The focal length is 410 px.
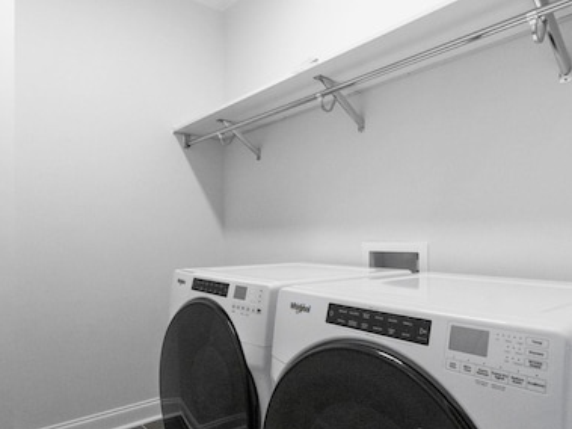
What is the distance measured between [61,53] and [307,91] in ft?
4.08

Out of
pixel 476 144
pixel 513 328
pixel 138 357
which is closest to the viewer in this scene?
pixel 513 328

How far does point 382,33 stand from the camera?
128 cm

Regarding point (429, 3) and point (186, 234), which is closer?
point (429, 3)

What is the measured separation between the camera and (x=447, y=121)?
4.69ft

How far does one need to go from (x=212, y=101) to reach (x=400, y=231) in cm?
159

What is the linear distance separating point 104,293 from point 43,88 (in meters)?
1.05

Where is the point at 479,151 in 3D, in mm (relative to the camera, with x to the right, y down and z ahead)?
(642, -204, 1339)

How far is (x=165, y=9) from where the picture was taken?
2.43m

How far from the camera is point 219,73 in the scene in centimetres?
266

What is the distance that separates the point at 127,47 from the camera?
229 cm

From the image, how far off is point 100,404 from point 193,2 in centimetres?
234

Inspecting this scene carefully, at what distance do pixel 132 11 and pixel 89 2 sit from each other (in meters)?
0.21

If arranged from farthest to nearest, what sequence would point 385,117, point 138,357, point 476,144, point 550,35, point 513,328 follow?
point 138,357, point 385,117, point 476,144, point 550,35, point 513,328

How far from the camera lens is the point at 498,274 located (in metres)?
1.26

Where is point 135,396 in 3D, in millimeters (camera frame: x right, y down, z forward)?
(-825, 1005, 2238)

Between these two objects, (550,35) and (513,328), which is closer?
(513,328)

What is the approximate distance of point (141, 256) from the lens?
2287mm

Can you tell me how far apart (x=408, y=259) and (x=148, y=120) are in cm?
163

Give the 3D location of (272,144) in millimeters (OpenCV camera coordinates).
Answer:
(-69, -377, 2249)

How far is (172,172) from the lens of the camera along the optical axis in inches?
95.0

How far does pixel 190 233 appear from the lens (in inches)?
97.7

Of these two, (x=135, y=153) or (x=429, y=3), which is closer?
(x=429, y=3)
